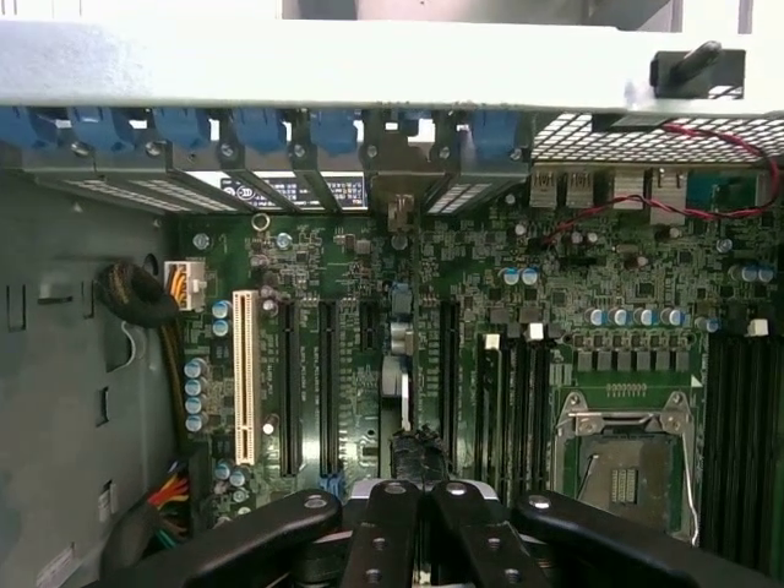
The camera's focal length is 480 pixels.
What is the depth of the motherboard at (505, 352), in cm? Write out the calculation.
Actual size ≈ 28.7 cm
Opposite edges: (185, 342), (733, 360)
Size in the image = √((733 - 185)² + (360 - 342)²) = 548 px
Distance = focal length × actual size / size in the image = 480 × 28.7 / 548 = 25.1 cm
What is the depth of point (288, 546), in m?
0.09
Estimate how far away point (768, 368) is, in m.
0.25
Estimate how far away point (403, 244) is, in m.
0.24
